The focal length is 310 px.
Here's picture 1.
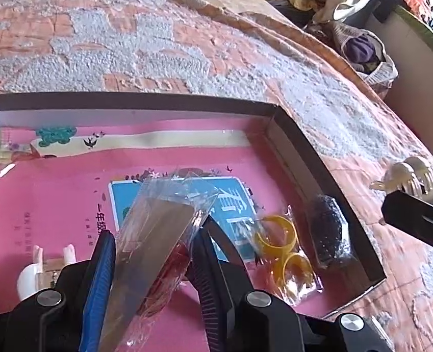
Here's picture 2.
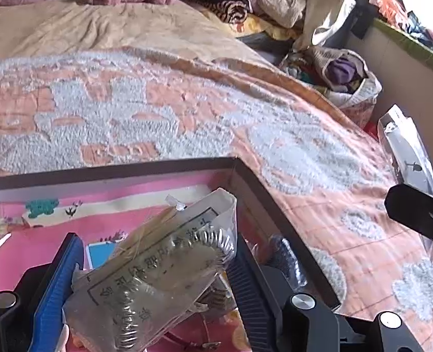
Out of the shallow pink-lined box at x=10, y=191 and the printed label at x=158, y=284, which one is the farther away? shallow pink-lined box
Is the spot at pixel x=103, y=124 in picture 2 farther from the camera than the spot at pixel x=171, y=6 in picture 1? no
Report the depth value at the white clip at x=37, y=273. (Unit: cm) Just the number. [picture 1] 14.1
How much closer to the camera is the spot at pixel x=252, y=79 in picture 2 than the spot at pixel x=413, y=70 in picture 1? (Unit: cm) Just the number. 75.2
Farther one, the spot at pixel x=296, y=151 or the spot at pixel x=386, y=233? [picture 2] spot at pixel x=296, y=151
